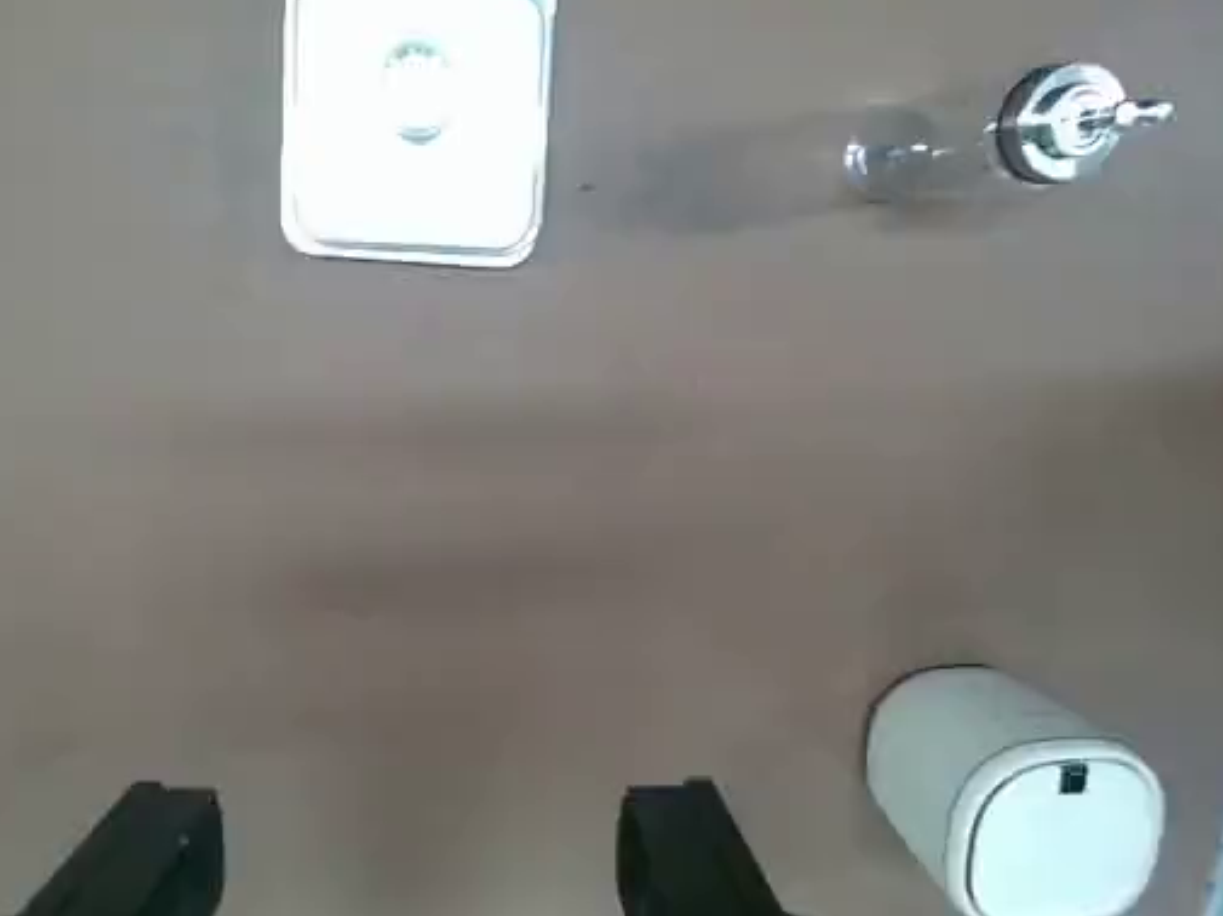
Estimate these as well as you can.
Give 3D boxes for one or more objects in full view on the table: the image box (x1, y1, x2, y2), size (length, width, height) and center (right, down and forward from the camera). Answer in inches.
1. clear pump bottle: [845, 63, 1175, 204], [3.4, 2.3, 7.1], [8.0, -6.7, 21.1] in

